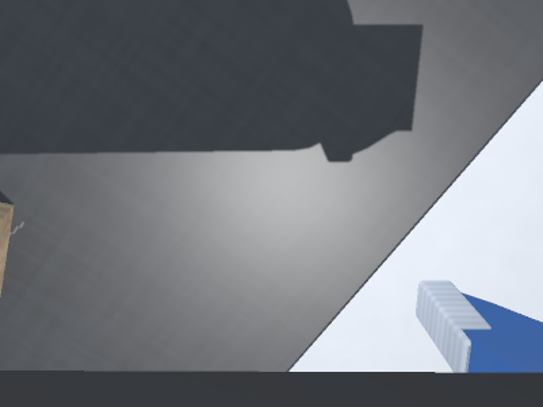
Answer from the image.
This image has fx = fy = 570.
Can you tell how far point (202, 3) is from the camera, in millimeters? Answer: 158
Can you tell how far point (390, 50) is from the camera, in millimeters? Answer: 169
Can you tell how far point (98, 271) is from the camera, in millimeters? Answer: 183
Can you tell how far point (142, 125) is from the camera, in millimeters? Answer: 168
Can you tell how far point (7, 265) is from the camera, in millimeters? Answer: 179
